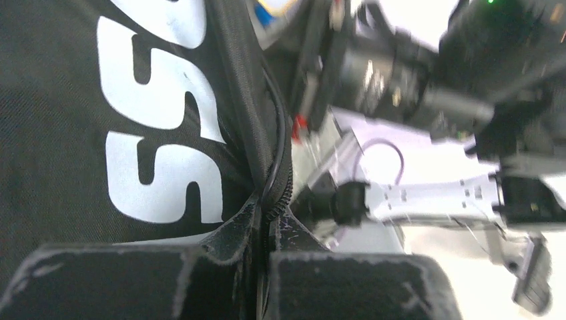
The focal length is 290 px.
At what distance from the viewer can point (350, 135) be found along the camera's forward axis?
2.671ft

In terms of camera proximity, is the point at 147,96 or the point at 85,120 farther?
the point at 147,96

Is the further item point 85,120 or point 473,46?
point 85,120

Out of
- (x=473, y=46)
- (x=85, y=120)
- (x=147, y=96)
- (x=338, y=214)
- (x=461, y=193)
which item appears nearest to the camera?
(x=473, y=46)

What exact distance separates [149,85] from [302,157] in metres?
0.468

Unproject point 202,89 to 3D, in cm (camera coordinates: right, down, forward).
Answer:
(-6.1, -5.5, 22.0)

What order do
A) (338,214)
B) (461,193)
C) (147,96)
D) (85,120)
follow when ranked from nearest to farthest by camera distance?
(85,120)
(147,96)
(461,193)
(338,214)

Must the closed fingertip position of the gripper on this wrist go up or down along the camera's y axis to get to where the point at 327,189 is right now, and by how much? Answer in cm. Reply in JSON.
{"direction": "down", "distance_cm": 4.3}

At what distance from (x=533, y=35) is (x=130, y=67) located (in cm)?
22.2

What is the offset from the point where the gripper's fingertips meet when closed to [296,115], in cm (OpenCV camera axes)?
(1.6, -5.0, 5.3)

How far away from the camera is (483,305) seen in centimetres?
86.9

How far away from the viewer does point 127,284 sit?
0.032m

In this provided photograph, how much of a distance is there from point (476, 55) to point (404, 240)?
3.083ft

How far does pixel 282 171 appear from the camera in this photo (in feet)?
0.430

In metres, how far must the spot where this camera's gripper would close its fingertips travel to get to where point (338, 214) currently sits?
0.437

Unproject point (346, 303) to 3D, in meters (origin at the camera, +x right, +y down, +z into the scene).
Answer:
(0.007, 0.015, 0.031)

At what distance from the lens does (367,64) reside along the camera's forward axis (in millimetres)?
179

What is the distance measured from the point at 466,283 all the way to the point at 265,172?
107.0cm

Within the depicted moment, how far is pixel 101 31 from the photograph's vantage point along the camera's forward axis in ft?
0.585

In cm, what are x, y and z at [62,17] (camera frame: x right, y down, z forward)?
(-12.7, -8.3, 16.5)

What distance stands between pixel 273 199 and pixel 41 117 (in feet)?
0.462

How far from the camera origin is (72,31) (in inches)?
6.62

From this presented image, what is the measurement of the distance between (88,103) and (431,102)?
21.6 centimetres

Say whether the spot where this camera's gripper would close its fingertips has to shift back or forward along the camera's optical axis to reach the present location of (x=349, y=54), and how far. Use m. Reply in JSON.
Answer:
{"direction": "forward", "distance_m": 0.025}

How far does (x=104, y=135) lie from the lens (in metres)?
0.182

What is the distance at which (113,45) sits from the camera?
0.601 feet

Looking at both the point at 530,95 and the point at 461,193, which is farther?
the point at 461,193
